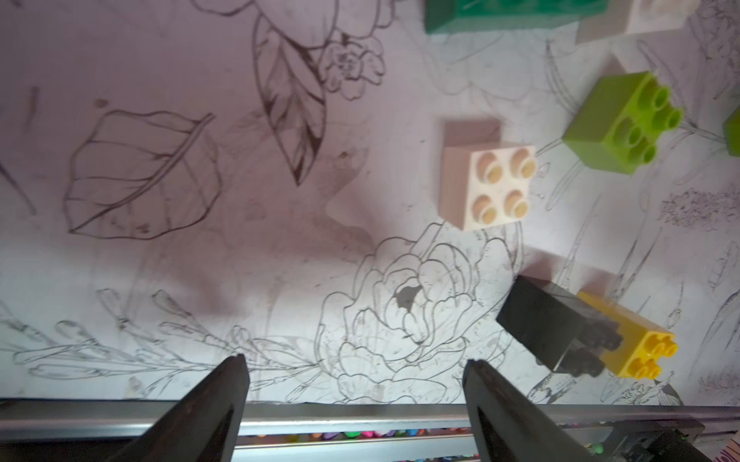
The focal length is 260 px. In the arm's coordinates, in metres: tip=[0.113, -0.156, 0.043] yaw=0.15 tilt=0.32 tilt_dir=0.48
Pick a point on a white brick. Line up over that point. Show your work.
White brick: at (488, 185)
Spot straight below the gripper: (336, 307)
Offset right in the picture ≈ 0.061 m
Offset up in the picture ≈ 0.057 m
Picture right, in the arm's axes = (cos(yaw), sin(yaw)) = (cos(0.15), sin(0.15)) = (0.989, 0.149)
Picture up, in the arm's axes = (-sin(yaw), cos(yaw)) = (-0.149, 0.989)
Move = offset right × picture right + offset up × picture up = 0.061 × (0.989, 0.149) + 0.057 × (-0.149, 0.989) = (0.052, 0.065) m
Goal = tip + move = (0.113, -0.156) + (0.052, 0.065) = (0.165, -0.091) m
Distance to move = √(0.052² + 0.065²) = 0.083 m
Lined up to begin with (within 0.02 m)? 0.083 ≥ 0.02, so no
